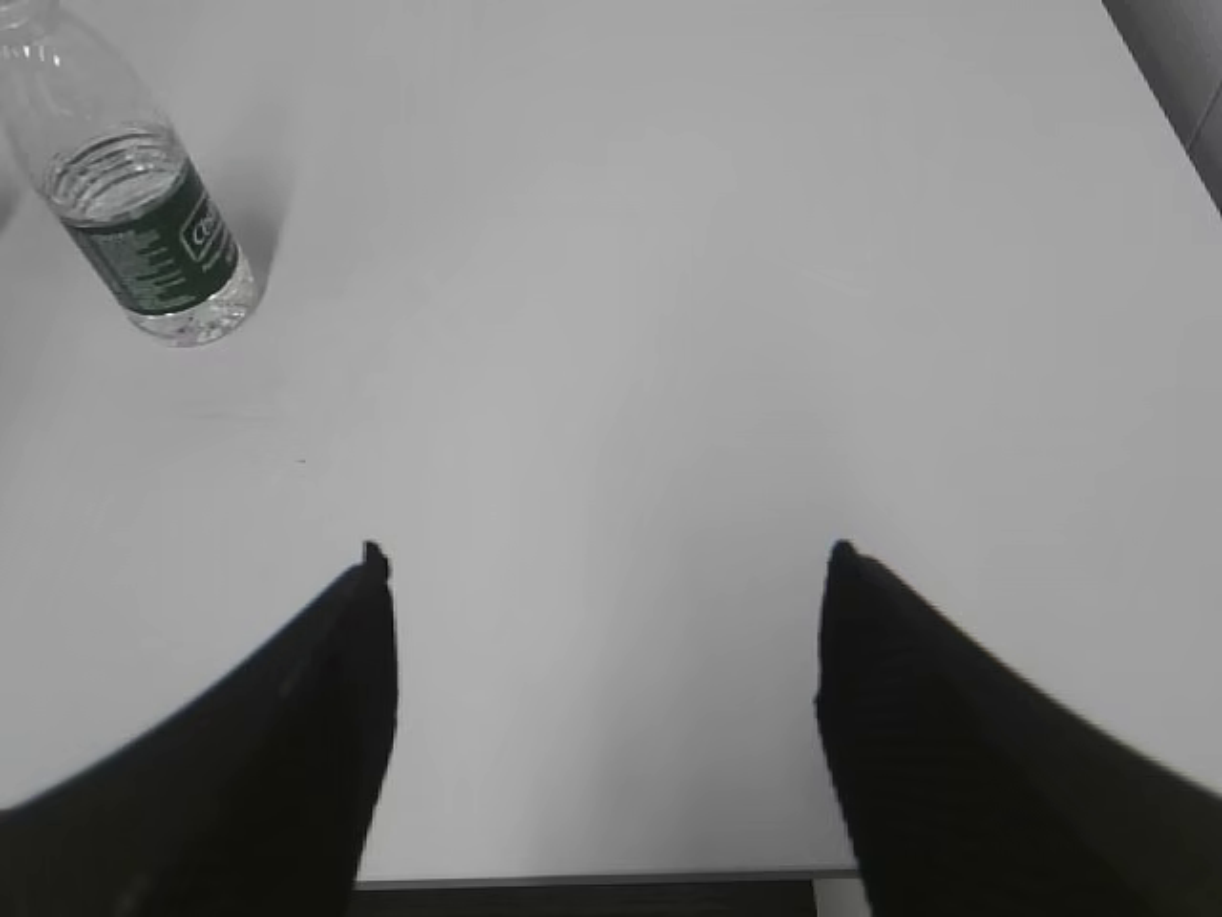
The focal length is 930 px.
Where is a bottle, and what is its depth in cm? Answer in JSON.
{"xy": [151, 222], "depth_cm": 39.6}
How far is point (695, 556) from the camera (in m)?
0.385
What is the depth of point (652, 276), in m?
0.480
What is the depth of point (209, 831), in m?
0.068
